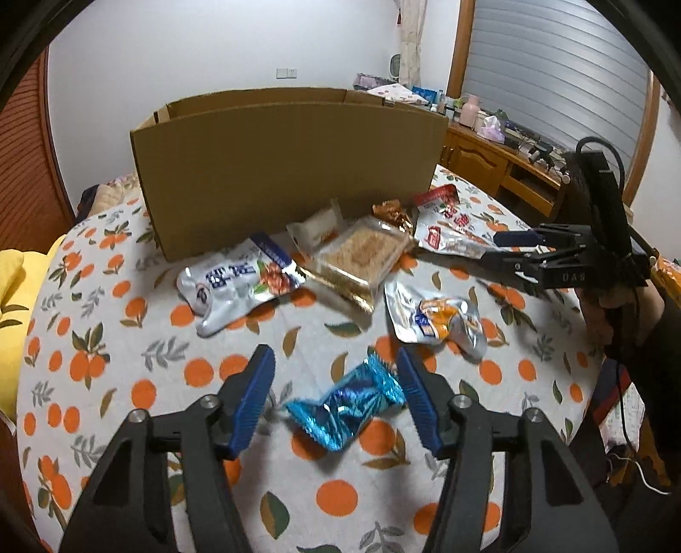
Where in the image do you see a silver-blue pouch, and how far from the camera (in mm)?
(238, 285), 171 mm

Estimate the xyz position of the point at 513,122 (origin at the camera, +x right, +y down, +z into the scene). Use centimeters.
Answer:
(115.6, -105.8, 119.1)

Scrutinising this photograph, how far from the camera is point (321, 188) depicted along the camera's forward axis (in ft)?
0.741

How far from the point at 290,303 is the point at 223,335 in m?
0.053

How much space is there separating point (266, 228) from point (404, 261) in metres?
0.129

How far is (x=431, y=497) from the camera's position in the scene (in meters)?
0.098

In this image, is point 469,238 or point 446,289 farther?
point 469,238

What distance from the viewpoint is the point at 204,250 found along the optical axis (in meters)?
0.210

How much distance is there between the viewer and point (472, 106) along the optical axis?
1.248 metres

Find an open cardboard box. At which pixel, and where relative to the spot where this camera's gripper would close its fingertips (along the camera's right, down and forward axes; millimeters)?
(290, 166), offset (-39, -128, 63)

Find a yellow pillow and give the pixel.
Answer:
(17, 298)

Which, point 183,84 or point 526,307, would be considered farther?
point 183,84

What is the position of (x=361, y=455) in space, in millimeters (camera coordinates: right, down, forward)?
(12, 91, 116)

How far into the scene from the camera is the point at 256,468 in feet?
0.341

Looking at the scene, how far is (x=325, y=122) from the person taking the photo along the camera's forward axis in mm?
178

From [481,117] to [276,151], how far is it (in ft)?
5.411

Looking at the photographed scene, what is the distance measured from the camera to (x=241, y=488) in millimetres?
94

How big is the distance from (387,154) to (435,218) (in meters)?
0.086

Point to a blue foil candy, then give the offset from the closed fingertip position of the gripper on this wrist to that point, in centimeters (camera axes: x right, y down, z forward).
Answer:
[347, 404], offset (0.4, 2.3, -1.5)

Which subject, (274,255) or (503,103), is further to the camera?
(503,103)

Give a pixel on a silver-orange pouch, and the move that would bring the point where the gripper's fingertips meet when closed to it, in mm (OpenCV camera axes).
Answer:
[439,319], offset (70, -9, 40)

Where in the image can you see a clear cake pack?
[362,255]

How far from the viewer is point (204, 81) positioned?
4.094 ft
